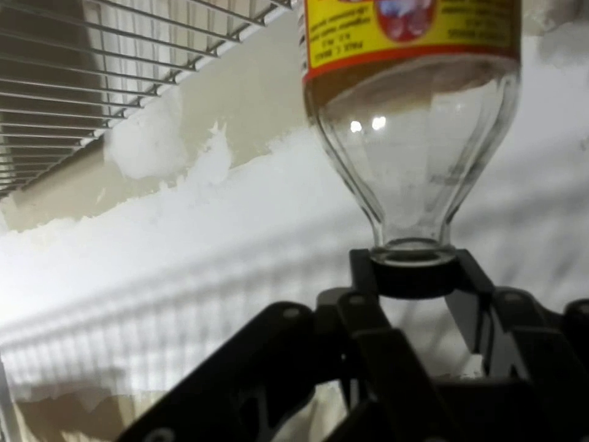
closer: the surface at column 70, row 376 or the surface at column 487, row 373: The surface at column 487, row 373.
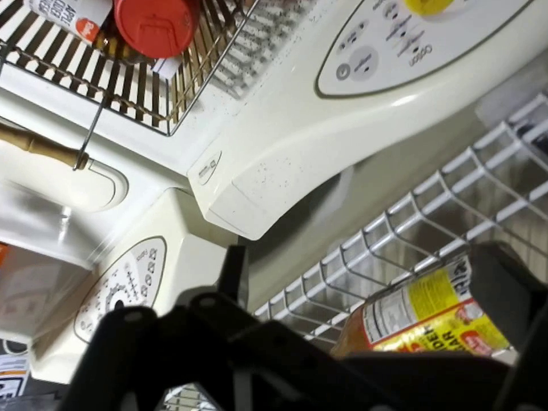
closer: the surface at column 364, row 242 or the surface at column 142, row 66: The surface at column 364, row 242.
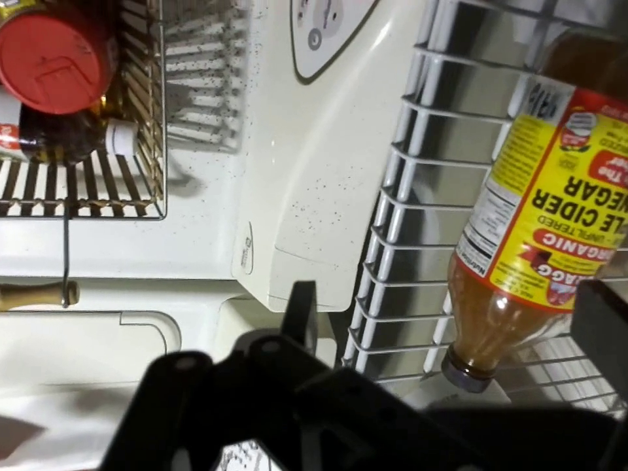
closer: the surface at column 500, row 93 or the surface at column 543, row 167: The surface at column 543, row 167.
